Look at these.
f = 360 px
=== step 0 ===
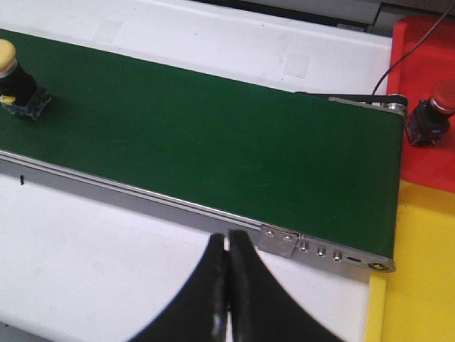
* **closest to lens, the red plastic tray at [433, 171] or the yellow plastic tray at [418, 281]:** The yellow plastic tray
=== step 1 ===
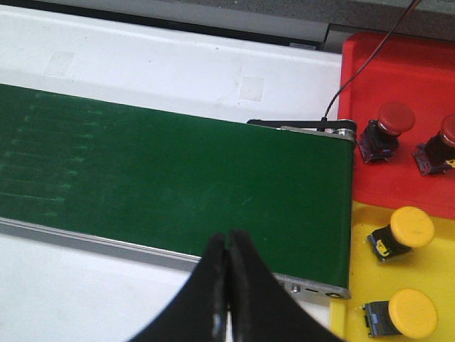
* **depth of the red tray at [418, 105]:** 472 mm
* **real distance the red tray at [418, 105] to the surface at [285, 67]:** 181 mm
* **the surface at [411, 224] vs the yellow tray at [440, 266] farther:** The yellow tray at [440, 266]
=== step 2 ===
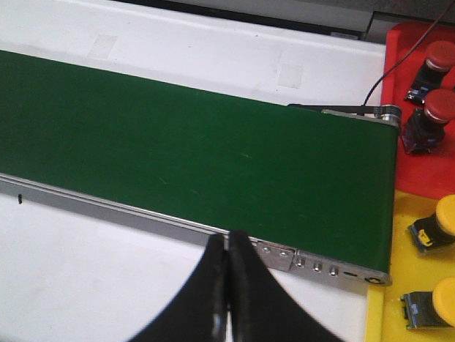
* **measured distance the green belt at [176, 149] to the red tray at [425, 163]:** 284 mm
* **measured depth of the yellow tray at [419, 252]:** 372 mm
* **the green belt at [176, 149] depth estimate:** 361 mm
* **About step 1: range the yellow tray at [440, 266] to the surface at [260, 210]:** 203 mm
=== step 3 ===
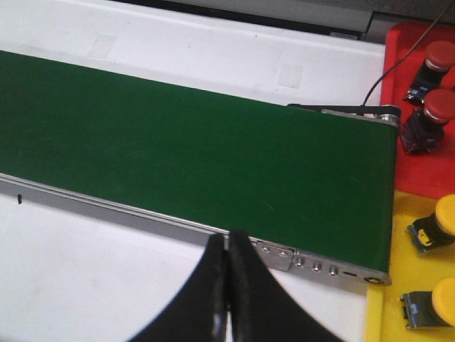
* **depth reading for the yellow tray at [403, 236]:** 380 mm
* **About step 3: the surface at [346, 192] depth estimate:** 334 mm
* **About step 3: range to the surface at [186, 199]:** 336 mm
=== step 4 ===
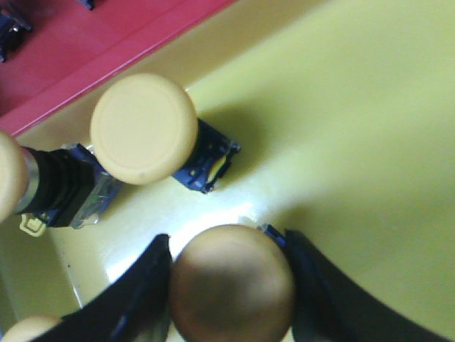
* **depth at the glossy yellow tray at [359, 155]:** 180 mm
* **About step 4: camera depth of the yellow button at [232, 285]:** 96 mm
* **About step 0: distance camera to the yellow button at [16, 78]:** 326 mm
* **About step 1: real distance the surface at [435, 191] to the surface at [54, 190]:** 407 mm
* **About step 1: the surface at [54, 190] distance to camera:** 345 mm
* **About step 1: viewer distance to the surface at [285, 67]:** 509 mm
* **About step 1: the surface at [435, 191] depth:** 414 mm
